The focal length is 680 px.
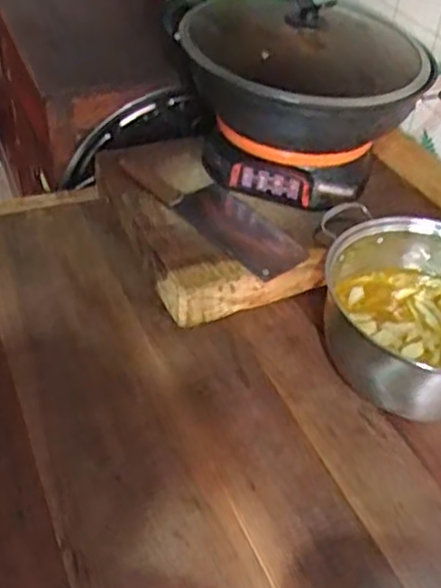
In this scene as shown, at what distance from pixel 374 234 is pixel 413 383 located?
0.638ft

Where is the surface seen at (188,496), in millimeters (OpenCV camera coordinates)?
(-31, 200, 684)

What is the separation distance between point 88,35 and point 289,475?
741 mm

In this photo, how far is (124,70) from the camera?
108.7 centimetres

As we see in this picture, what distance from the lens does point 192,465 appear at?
2.334ft

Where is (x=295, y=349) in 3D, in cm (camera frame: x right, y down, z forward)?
(9.4, 7.0, 86.1)

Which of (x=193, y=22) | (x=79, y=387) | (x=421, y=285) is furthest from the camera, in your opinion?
(x=193, y=22)

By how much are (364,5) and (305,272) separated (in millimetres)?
527

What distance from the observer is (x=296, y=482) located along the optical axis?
0.72 metres

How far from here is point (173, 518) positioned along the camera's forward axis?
0.67 metres

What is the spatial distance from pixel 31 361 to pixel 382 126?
0.53m

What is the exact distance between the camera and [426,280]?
35.33 inches

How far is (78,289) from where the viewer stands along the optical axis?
888mm

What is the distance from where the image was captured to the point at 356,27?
0.95 meters

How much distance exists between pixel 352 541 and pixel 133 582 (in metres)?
0.21

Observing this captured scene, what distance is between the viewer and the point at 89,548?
64.7cm

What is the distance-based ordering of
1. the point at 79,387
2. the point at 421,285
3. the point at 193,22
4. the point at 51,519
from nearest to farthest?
the point at 51,519
the point at 79,387
the point at 421,285
the point at 193,22

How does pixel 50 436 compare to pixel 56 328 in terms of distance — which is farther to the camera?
pixel 56 328

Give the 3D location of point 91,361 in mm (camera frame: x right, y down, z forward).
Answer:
(-151, 78, 798)

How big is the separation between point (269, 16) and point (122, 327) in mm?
506

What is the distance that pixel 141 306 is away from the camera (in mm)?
880

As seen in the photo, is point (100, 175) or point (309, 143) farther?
point (100, 175)

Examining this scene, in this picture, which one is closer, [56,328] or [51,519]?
[51,519]
